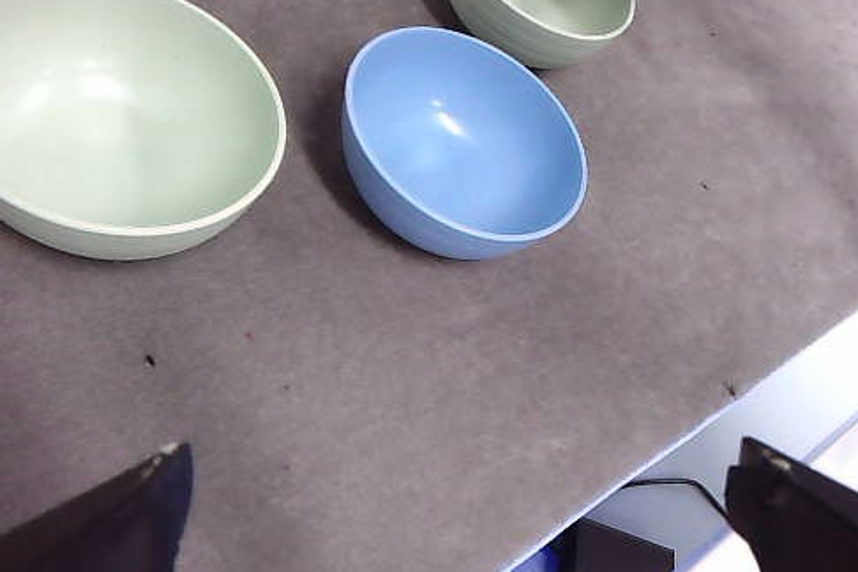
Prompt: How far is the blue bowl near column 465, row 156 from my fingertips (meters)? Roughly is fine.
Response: 0.37 m

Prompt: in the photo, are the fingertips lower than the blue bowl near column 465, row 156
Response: yes

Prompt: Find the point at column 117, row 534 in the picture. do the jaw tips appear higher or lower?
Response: higher

